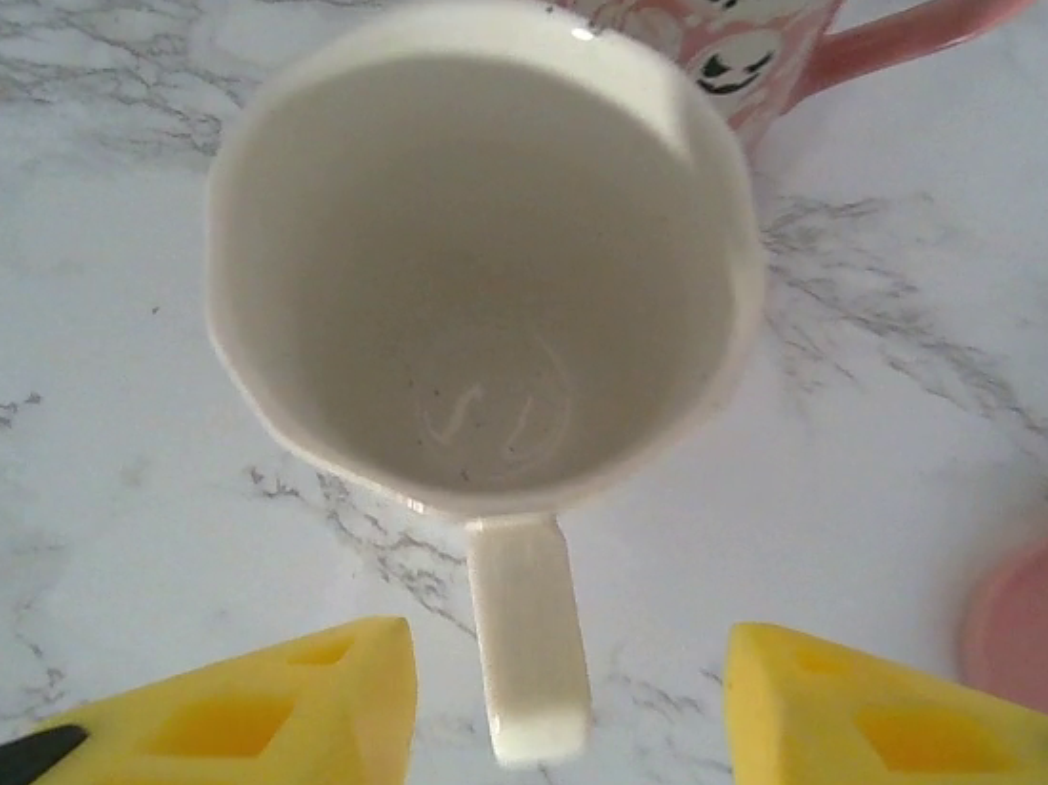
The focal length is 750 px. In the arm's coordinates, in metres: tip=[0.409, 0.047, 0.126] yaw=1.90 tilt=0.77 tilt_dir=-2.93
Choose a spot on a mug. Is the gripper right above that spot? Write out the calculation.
Mug: at (747, 35)
Spot straight below the gripper: (561, 653)
Gap right in the picture ≈ 0.039 m
Gap up in the picture ≈ 0.123 m
Picture right, in the arm's axes = (cos(yaw), sin(yaw)) = (cos(1.90), sin(1.90)) = (-0.323, 0.946)
Picture up, in the arm's axes = (-sin(yaw), cos(yaw)) = (-0.946, -0.323)
Move = gap right × picture right + gap up × picture up = 0.039 × (-0.323, 0.946) + 0.123 × (-0.946, -0.323) = (-0.129, -0.003) m
Goal = tip + move = (0.409, 0.047) + (-0.129, -0.003) = (0.280, 0.044) m
Length of the move = √((-0.129)² + (-0.003)²) = 0.129 m
Lined up (within 0.02 m)? 0.129 ≥ 0.02, so no
